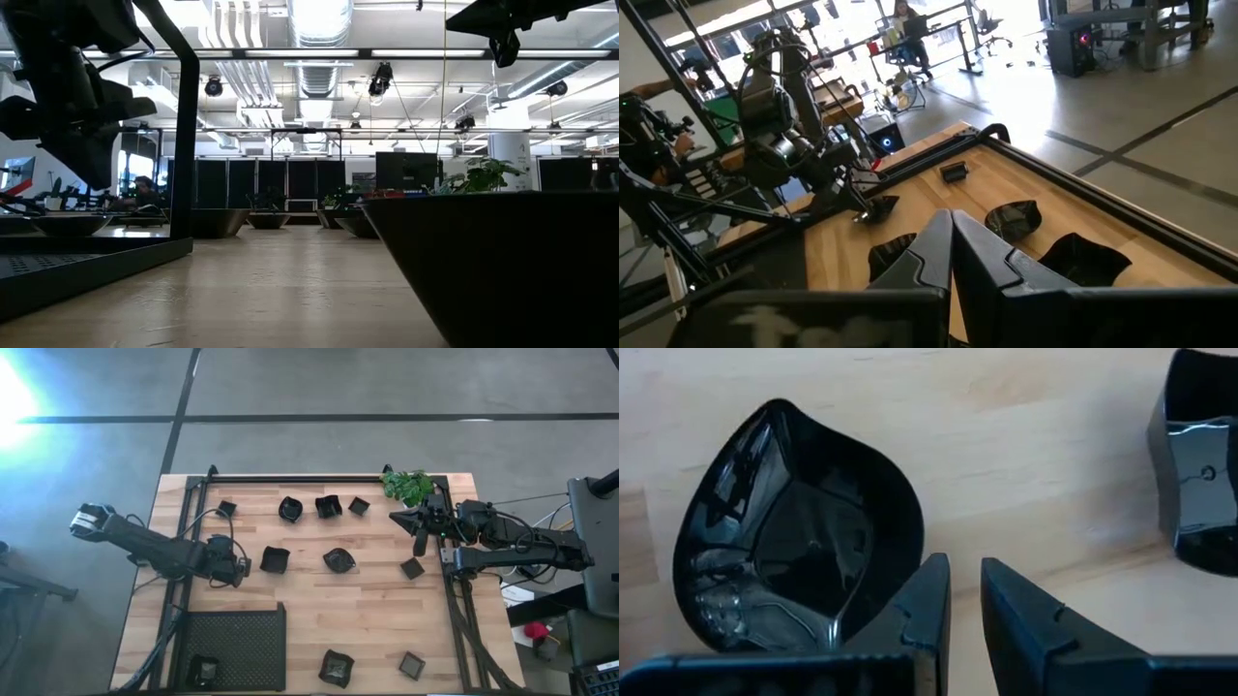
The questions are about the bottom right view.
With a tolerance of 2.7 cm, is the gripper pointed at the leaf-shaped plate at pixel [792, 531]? nope
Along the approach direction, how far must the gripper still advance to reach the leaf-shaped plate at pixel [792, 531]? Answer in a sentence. Projected onto the approach axis, the distance from the fingertips to the leaf-shaped plate at pixel [792, 531] comes to 42 mm.
